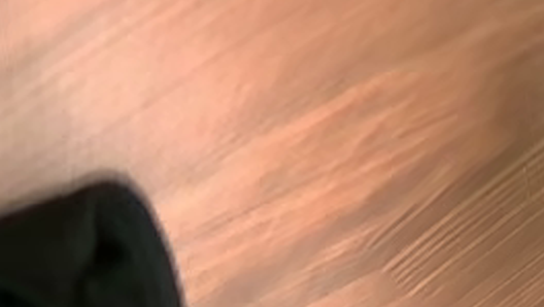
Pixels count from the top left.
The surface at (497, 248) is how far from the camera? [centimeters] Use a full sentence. The surface at (497, 248) appears at a camera distance of 38.5 centimeters.
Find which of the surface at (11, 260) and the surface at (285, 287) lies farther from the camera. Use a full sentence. Of the two, the surface at (11, 260) and the surface at (285, 287), the farther is the surface at (285, 287).
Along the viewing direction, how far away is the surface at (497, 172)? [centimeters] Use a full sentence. In this image, the depth of the surface at (497, 172) is roughly 38.9 centimeters.
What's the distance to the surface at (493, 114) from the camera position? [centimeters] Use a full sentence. The estimated depth of the surface at (493, 114) from the camera is 39.2 centimeters.
